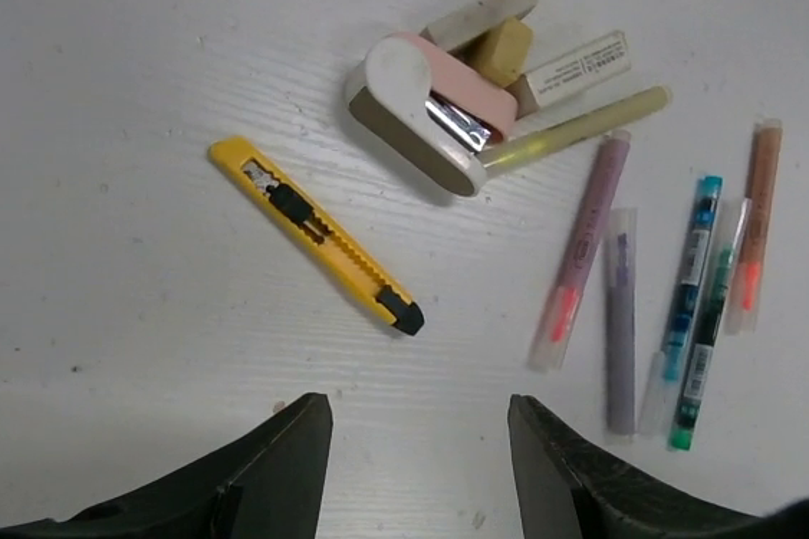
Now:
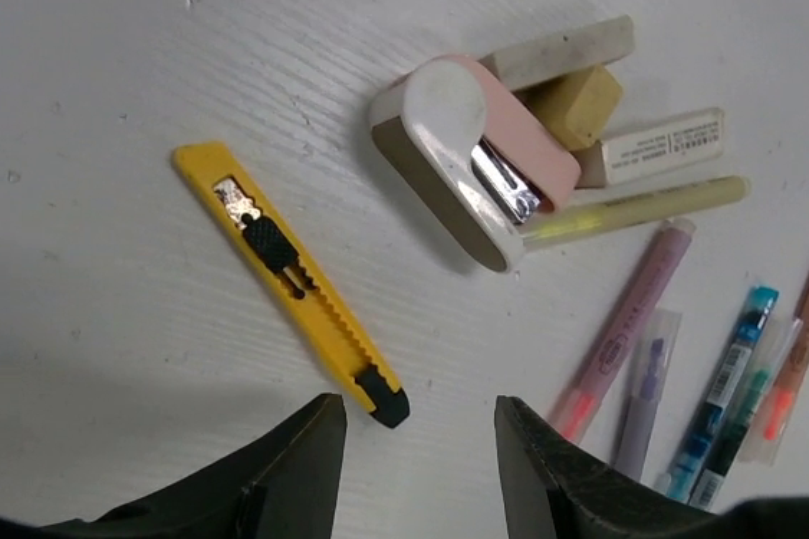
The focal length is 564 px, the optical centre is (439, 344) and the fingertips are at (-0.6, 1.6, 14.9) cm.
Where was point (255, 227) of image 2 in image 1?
[277, 194]
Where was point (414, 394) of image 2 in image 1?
[425, 308]
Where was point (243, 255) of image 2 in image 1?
[272, 216]
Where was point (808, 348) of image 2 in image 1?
[763, 223]
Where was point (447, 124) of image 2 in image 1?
[402, 86]
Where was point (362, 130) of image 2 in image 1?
[342, 107]
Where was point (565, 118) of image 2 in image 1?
[492, 62]
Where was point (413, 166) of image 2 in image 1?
[384, 126]
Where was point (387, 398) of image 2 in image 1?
[404, 311]
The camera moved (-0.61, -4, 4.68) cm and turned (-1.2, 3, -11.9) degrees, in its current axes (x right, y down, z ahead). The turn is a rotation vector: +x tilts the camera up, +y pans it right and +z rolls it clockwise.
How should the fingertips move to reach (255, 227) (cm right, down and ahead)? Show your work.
Match in image 1: (277, 194)
Lens distortion: small
With the camera's turn undone = (277, 194) rotated by (1.2, -3, 11.9) degrees = (280, 145)
Disparity in y = 145 - 227 = -82 px
Pixels from centre = 145 - 344 = -199 px
Depth = (focal length * move down - pixels from centre * move ahead) / disparity = (564 * (-4) - (-199) * 4.68) / (-82) = (-2256 - (-931.32)) / (-82) = -1324.68 / (-82) = 16.2 cm
Right of the camera = (x - centre x) * depth / focal length = (255 - 439) * 16.2 / 564 = -5.3 cm
Down from the camera = (y - centre y) * depth / focal length = (227 - 344) * 16.2 / 564 = -3.4 cm
Offset = (right, down, depth) - fingertips = (-5.3, -3.4, 16.2) - (-0.6, 1.6, 14.9) = (-4.7, -5.0, 1.3) cm
If I closed now, would that point be between the fingertips? no
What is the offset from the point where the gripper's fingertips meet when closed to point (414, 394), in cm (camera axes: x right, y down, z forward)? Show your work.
Match in image 1: (425, 308)
Lens distortion: small
With the camera's turn undone = (425, 308) rotated by (1.2, -3, 11.9) degrees = (405, 291)
Disparity in y = 291 - 394 = -103 px
Pixels from centre = 291 - 344 = -53 px
Depth = (focal length * move down - pixels from centre * move ahead) / disparity = (564 * (-4) - (-53) * 4.68) / (-103) = (-2256 - (-248.04)) / (-103) = -2007.96 / (-103) = 19.5 cm
Right of the camera = (x - centre x) * depth / focal length = (414 - 439) * 19.5 / 564 = -0.9 cm
Down from the camera = (y - centre y) * depth / focal length = (394 - 344) * 19.5 / 564 = 1.7 cm
Offset = (right, down, depth) - fingertips = (-0.9, 1.7, 19.5) - (-0.6, 1.6, 14.9) = (-0.3, 0.1, 4.6) cm
If I closed now, would that point be between the fingertips? no
